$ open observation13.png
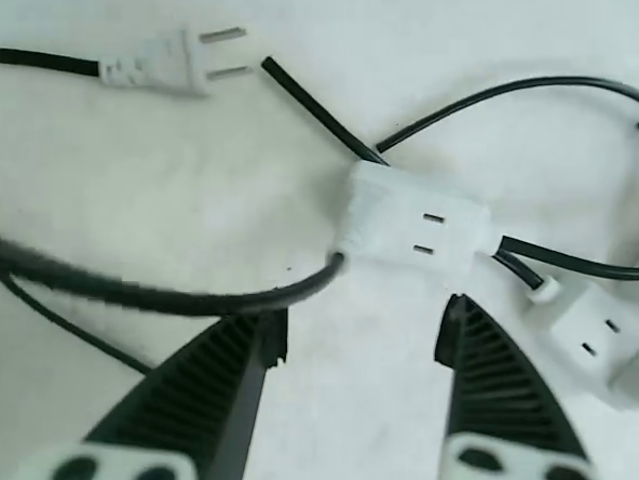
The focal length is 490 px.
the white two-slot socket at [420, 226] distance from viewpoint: 17.1 centimeters.
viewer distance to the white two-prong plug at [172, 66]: 17.9 centimeters.
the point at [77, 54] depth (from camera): 17.6 centimeters.
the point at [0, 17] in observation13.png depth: 17.4 centimeters.
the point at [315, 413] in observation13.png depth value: 19.8 centimeters.
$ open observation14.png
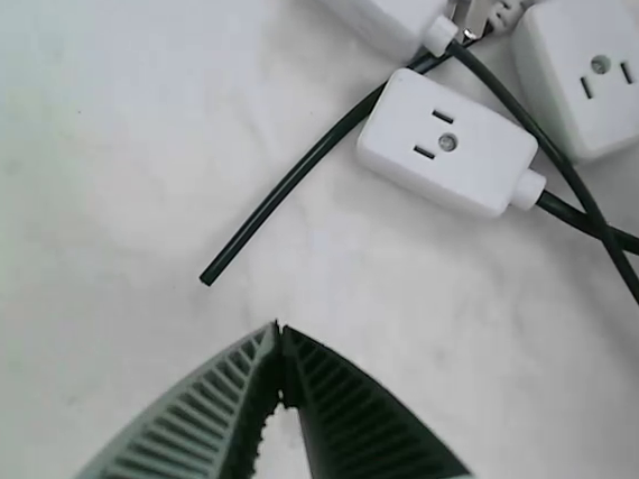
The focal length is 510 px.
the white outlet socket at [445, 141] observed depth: 14.6 centimeters.
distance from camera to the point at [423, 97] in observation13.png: 18.7 centimeters.
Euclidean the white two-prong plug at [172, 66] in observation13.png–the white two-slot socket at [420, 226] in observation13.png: 10.6 centimeters.
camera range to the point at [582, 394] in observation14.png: 15.6 centimeters.
